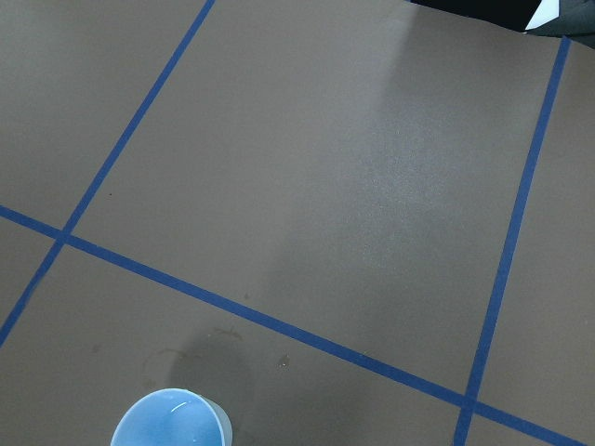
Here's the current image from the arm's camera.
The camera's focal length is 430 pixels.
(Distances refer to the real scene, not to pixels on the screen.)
Checking: how far is point (352, 15) from point (476, 65)? Roughly is fine. Write numbers in words.
One hundred fifty-one millimetres
How far apart, point to point, are point (154, 216) and point (93, 184)? Roughly is fine. Write numbers in words.
Seventy-six millimetres
What distance is point (93, 184) from the camera at? Roughly is fine. Write numbers in words.
Four hundred thirty-six millimetres
point (352, 15) or point (154, 216) nearer to camera
Point (154, 216)
Checking: how far is point (68, 54) from my camera right now? Roughly is fine. Write numbers in words.
Four hundred ninety-four millimetres
Taking depth into account, what's the distance between point (68, 54) and point (48, 194)? Roughly is fine. Write numbers in words.
One hundred seventy-seven millimetres
Seen from the camera, which is farther off, point (476, 65) or point (16, 293)?
Point (476, 65)
